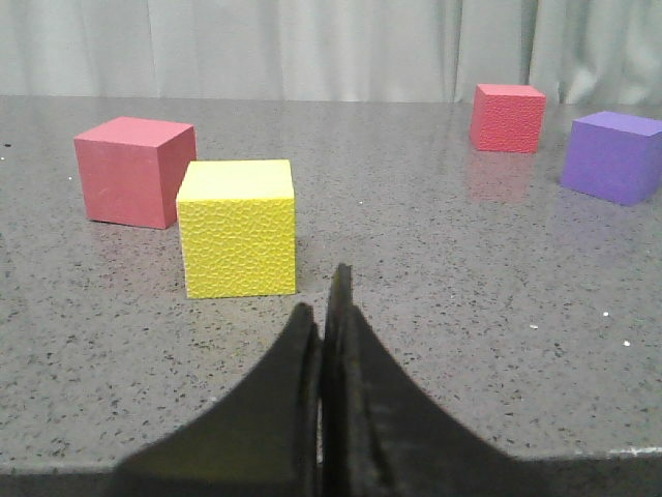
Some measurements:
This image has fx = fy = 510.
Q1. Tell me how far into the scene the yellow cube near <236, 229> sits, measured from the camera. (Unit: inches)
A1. 10.5 inches

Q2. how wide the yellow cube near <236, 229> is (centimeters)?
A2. 5.9 centimeters

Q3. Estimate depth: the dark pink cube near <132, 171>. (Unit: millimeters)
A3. 343 millimeters

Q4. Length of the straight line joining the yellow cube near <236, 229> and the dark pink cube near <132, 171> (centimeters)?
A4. 12.0 centimeters

